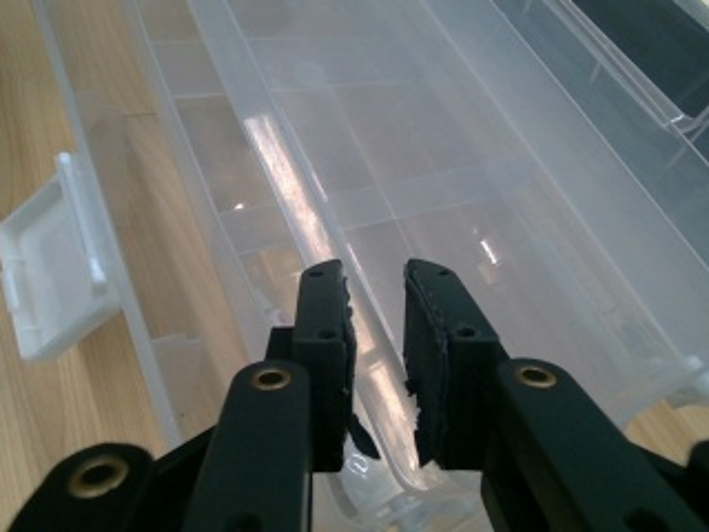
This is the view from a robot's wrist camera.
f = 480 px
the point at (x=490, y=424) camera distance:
77 mm
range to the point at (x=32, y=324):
188 mm
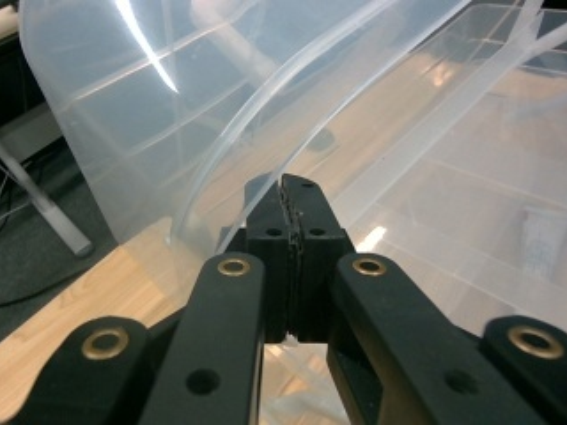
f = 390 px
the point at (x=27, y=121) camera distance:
1364 mm
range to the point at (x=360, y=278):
76 mm
